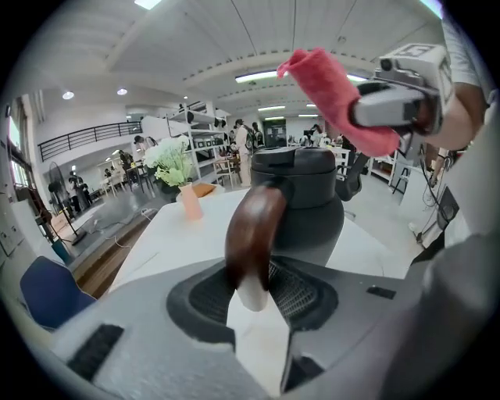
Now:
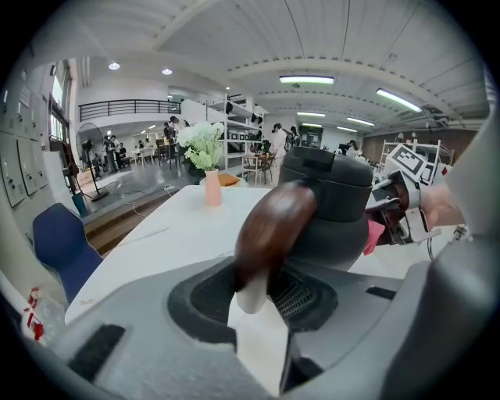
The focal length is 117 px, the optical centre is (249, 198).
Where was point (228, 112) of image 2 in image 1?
[190, 121]
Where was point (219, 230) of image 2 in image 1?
[208, 242]
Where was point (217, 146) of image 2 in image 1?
[186, 157]
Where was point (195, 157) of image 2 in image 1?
[166, 175]
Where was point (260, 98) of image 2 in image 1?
[219, 101]
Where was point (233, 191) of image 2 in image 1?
[211, 199]
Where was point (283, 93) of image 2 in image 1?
[241, 92]
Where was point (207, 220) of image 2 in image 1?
[193, 235]
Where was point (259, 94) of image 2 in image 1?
[218, 97]
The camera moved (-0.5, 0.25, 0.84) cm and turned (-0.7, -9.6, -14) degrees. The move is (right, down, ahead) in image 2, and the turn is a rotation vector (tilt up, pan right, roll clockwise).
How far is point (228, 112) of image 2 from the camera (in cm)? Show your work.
In image 1: (190, 121)
Lens distortion: too large to triangulate
Depth by eye ~ 210.9 cm
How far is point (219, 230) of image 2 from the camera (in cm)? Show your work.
In image 1: (208, 242)
Lens distortion: small
With the camera's turn undone = (208, 242) rotated by (0.7, 9.6, 14) degrees = (220, 230)
Disparity in x = 220 - 219 = 1 px, too small to triangulate
Depth by eye ~ 31.3 cm
